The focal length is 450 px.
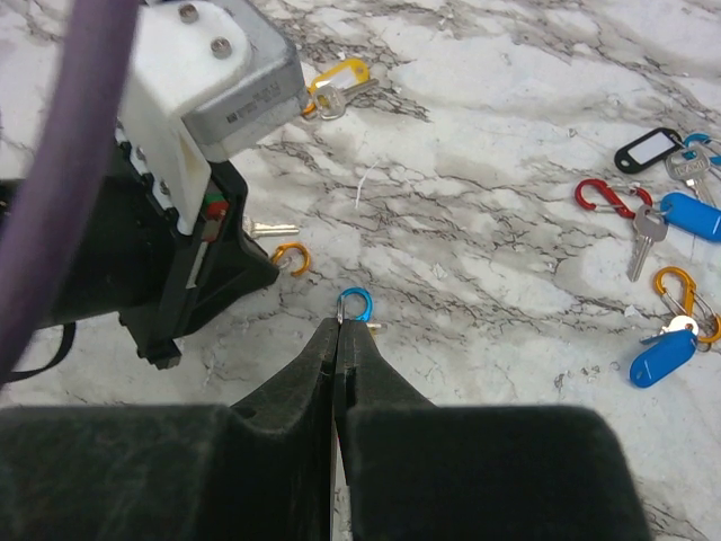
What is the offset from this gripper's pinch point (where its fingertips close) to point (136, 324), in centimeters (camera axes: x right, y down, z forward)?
(-9.3, 0.4, 4.5)

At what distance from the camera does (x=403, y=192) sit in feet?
1.019

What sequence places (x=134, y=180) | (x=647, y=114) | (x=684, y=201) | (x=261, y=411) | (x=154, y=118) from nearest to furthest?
(x=261, y=411), (x=154, y=118), (x=134, y=180), (x=684, y=201), (x=647, y=114)

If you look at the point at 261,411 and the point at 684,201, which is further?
the point at 684,201

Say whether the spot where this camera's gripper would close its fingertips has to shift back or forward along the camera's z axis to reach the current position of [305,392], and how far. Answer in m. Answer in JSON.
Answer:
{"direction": "back", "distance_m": 0.065}

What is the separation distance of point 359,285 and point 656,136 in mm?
235

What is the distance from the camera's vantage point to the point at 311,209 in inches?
12.21

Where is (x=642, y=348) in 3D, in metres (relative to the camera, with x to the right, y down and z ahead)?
(0.173, 0.047, 0.270)

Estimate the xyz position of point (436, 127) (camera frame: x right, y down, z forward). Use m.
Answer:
(0.054, -0.106, 0.325)

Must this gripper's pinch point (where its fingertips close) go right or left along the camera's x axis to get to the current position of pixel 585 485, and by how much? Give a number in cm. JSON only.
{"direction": "right", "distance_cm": 2.2}

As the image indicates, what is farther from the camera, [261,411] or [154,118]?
[154,118]

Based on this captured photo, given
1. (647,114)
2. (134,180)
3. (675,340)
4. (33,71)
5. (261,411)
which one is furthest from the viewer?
(33,71)

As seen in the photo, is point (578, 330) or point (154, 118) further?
point (578, 330)

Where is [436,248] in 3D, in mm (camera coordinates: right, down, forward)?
(49, -16, 297)

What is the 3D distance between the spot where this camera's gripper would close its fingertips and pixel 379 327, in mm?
135

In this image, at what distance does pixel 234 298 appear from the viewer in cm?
26.3

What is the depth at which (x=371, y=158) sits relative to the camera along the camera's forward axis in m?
0.320

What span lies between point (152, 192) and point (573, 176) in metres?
0.271

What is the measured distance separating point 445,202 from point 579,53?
168 mm

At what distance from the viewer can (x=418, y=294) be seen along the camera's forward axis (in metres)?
0.288

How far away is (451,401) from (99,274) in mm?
199

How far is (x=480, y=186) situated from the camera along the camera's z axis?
309 mm

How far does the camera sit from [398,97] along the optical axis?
335mm

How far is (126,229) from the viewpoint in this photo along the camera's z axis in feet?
0.536

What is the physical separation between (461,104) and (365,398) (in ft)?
0.983

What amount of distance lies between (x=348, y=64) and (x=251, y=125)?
0.229m

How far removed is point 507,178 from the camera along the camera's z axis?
1.017 ft
